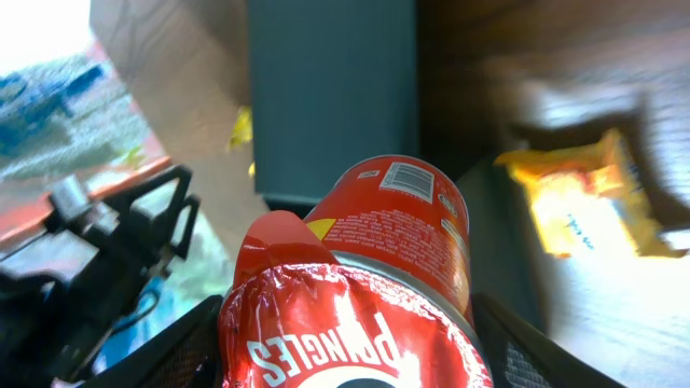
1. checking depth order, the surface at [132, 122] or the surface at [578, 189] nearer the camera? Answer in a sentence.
Out of the surface at [132, 122] and the surface at [578, 189], closest to the camera is the surface at [578, 189].
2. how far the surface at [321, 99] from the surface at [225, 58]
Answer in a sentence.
The distance of the surface at [321, 99] from the surface at [225, 58] is about 22.6 centimeters.
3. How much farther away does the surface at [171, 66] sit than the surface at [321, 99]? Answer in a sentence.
The front-to-back separation from the surface at [321, 99] back to the surface at [171, 66] is 30.0 centimeters.
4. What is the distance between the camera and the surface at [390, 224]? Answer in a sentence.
The camera's distance to the surface at [390, 224] comes out to 8.9 centimeters.
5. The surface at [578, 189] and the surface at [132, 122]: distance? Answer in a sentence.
The vector from the surface at [578, 189] to the surface at [132, 122] has a length of 122.0 centimeters.
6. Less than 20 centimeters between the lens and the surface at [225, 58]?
No
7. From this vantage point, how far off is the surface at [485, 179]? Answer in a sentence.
Along the camera's viewing axis, the surface at [485, 179] is 21.8 centimeters out.
